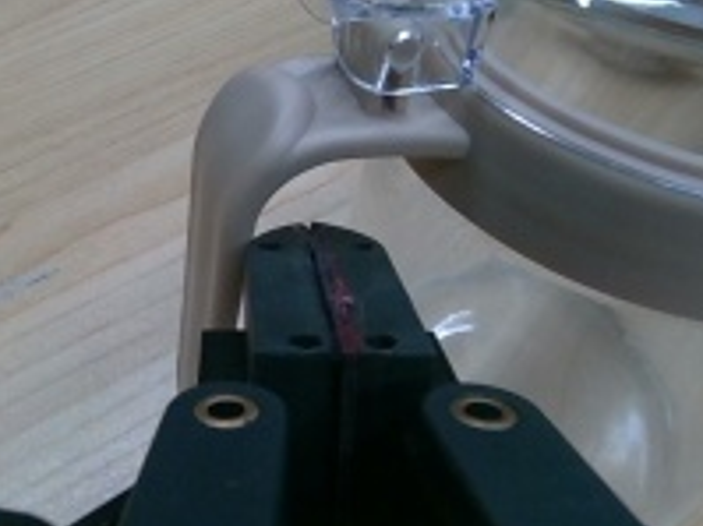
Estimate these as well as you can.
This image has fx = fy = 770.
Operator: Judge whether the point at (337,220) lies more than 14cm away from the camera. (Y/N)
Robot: Y
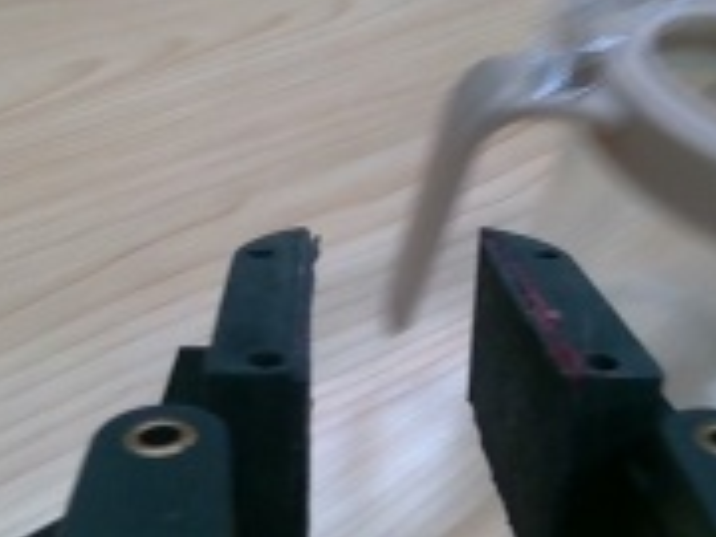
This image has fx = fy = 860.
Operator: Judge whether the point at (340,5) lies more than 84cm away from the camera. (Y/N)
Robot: N
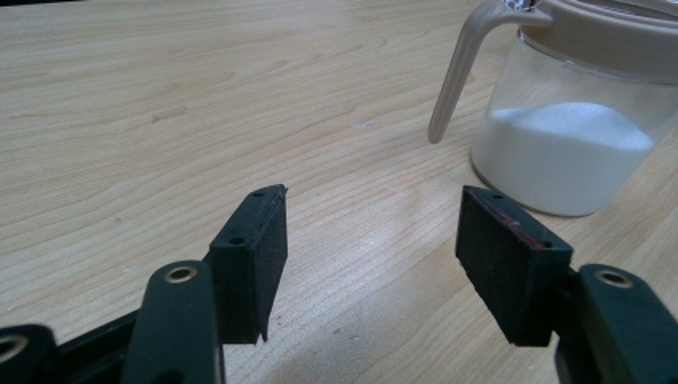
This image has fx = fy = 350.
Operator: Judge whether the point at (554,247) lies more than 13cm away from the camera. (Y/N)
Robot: N
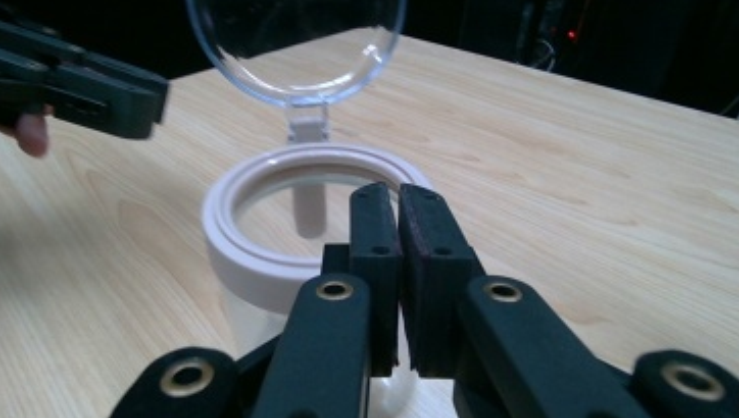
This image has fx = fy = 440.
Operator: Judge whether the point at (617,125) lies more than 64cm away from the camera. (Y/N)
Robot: N
